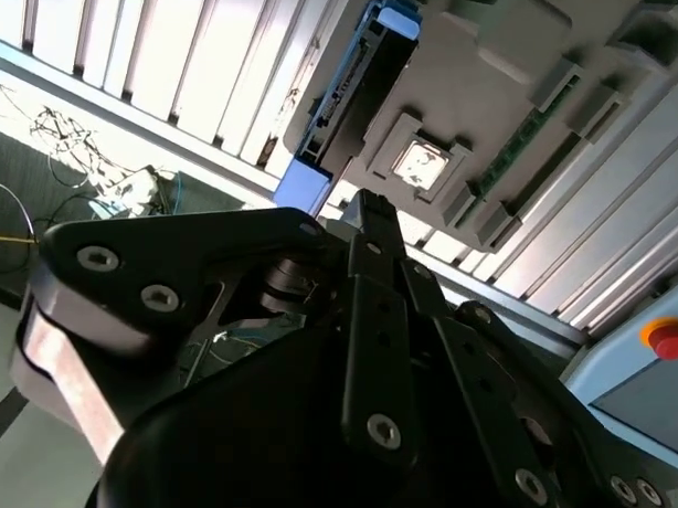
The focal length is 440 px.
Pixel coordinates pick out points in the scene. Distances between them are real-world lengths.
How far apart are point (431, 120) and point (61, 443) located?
162.0cm

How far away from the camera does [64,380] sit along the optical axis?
0.246 ft

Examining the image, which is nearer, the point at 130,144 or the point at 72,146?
the point at 130,144

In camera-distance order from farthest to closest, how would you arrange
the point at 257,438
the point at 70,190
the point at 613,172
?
the point at 70,190 → the point at 613,172 → the point at 257,438

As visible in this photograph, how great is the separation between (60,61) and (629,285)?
1.746 ft

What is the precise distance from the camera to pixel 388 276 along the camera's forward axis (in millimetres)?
116

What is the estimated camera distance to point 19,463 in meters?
1.310

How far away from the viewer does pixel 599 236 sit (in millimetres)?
385

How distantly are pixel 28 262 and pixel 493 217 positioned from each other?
5.571ft

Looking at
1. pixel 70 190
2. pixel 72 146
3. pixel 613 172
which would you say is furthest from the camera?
pixel 70 190

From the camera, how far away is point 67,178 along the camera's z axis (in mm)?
1336

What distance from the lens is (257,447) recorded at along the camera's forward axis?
63 millimetres

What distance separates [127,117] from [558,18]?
0.323 meters

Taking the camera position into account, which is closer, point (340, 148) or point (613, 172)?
point (340, 148)

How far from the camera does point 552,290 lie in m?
0.421

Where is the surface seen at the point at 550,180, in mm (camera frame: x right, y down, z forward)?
(167, -58, 343)

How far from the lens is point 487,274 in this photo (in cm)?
41.6

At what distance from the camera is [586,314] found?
1.416 ft

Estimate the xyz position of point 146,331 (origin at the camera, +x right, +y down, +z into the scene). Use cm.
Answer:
(-3.1, 1.2, 6.9)

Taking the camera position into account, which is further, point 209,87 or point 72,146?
point 72,146

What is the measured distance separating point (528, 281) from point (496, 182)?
0.134 m

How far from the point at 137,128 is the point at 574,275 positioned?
41.5 cm

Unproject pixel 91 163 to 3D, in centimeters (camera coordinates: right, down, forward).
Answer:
(-75.0, -27.2, 130.5)
